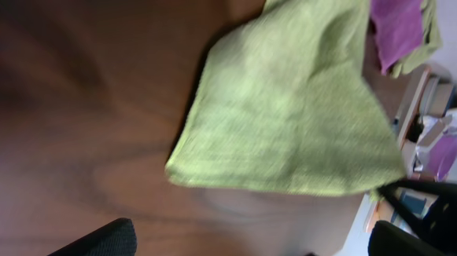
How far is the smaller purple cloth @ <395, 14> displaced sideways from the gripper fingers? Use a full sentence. The horizontal offset in the image from the tool tip to the smaller purple cloth @ <395, 14> is 23.0 cm right.
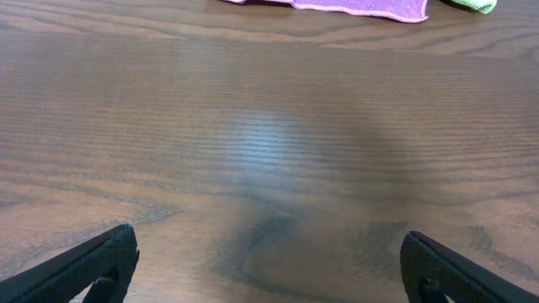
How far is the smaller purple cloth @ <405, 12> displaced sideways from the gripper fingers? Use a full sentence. The horizontal offset in the image from the tool tip to the smaller purple cloth is 14.9 cm right.
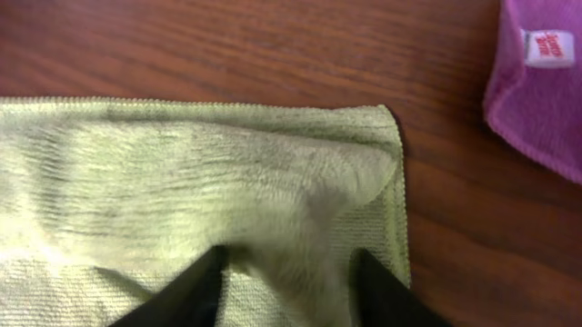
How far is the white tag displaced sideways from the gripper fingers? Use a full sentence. The horizontal offset in the image from the tool tip to the white tag is 11.3 cm right.
